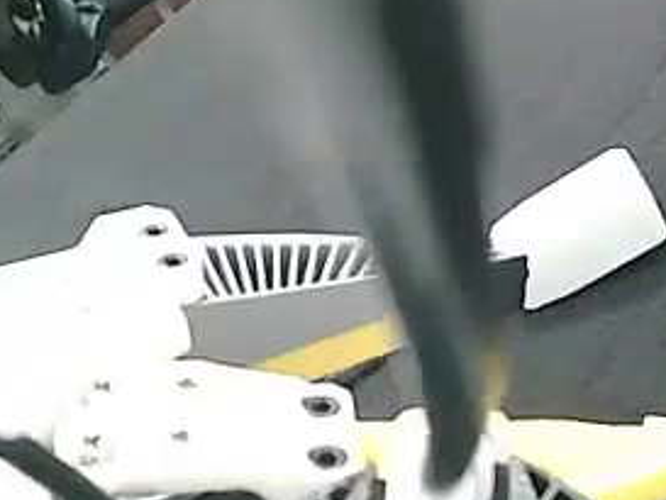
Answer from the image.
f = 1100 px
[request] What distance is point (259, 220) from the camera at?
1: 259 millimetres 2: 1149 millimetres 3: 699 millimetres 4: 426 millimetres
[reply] 4: 426 millimetres
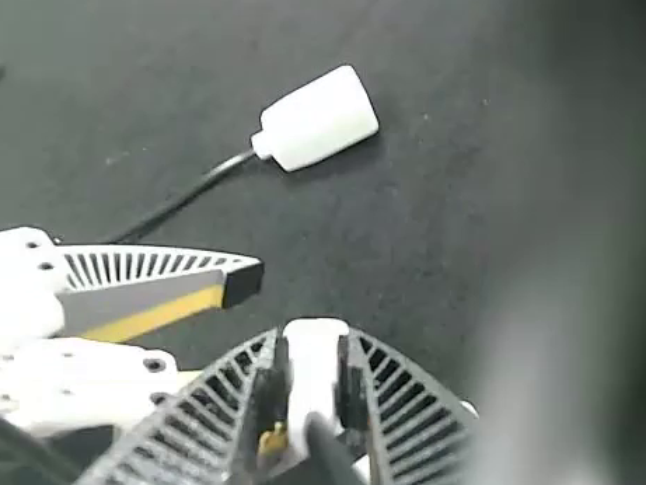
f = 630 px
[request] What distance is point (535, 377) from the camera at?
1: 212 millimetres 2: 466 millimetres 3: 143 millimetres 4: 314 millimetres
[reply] 1: 212 millimetres
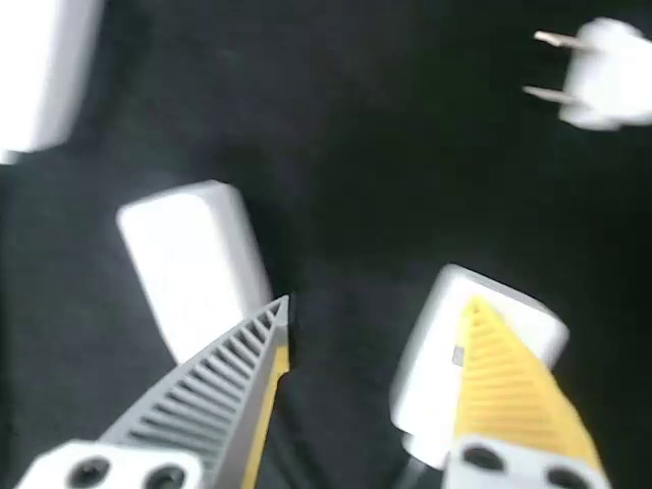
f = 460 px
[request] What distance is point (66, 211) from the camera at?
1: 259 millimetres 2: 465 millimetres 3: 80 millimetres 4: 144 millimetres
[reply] 4: 144 millimetres
